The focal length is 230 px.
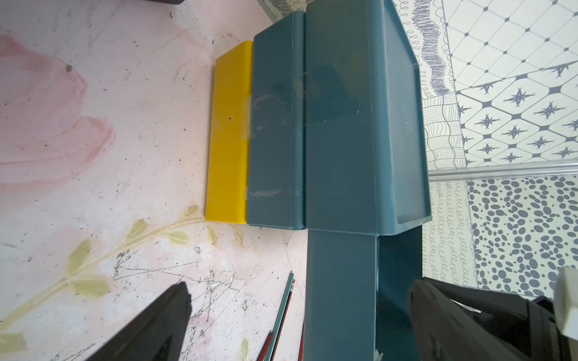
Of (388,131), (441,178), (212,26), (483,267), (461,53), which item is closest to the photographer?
(388,131)

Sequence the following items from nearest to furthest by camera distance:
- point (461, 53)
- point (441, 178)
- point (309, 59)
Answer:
point (309, 59) < point (461, 53) < point (441, 178)

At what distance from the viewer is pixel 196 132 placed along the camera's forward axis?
0.298 metres

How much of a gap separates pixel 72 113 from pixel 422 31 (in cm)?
52.4

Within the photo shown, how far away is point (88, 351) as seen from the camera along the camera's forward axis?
0.216 metres

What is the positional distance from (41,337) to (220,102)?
0.811 feet

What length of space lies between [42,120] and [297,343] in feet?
1.454

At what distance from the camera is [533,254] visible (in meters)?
0.633

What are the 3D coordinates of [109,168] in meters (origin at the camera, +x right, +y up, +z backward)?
(-0.168, 0.012, -0.229)

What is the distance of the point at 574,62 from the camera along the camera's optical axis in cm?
39.8

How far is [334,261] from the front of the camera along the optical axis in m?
0.185

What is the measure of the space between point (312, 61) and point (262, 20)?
0.262 m

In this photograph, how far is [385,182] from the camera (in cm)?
16.3

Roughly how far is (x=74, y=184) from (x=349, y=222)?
0.232 m

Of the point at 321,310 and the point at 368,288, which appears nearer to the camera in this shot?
the point at 368,288

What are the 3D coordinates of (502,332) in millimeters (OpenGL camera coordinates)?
(194, -128, -212)

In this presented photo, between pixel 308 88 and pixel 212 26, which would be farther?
pixel 212 26

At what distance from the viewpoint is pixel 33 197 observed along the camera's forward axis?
7.55 inches

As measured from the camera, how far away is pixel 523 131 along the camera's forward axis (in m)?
0.579

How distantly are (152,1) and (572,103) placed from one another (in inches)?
31.81

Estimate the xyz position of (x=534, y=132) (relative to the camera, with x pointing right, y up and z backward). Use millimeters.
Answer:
(640, 118, -573)

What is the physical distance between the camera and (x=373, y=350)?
16.5cm

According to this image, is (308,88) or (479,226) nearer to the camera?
(308,88)
